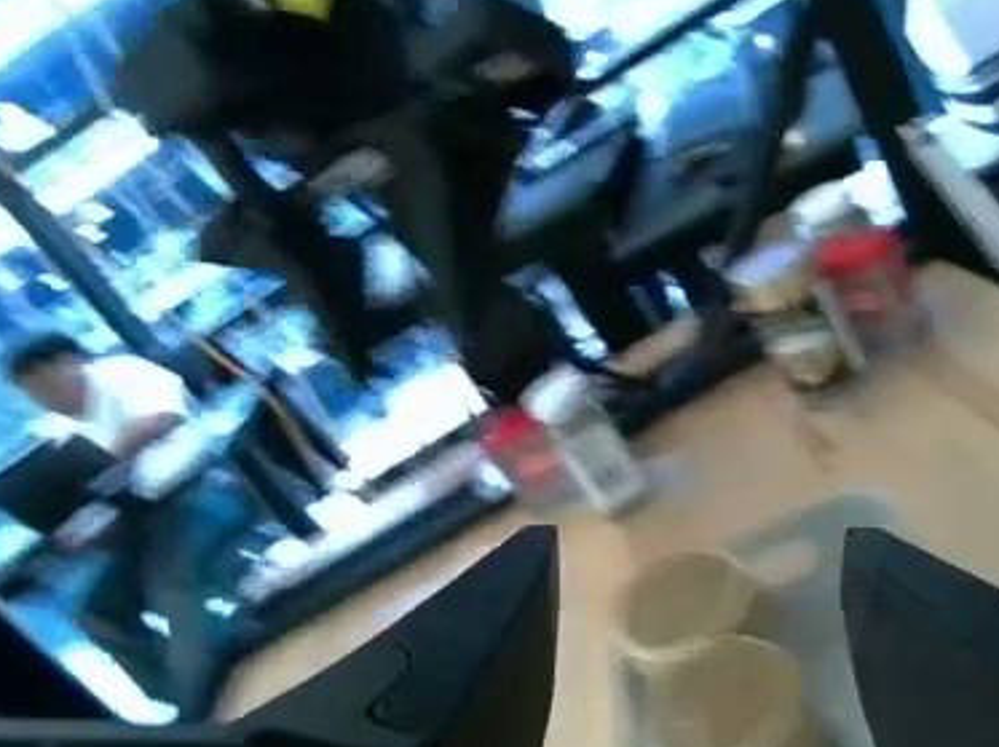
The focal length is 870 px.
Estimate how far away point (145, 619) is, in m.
2.513
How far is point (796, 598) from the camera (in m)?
0.412
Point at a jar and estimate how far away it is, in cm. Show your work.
Pixel: (561, 397)
Edge pixels: (544, 375), (631, 504)
Apparent span = √((631 - 544)² + (504 - 375)²) = 156 px
Actual span ≈ 11.4 cm
Distance = focal length · actual span / apparent span = 870 · 11.4 / 156 = 63.6 cm
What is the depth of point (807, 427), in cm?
60.7
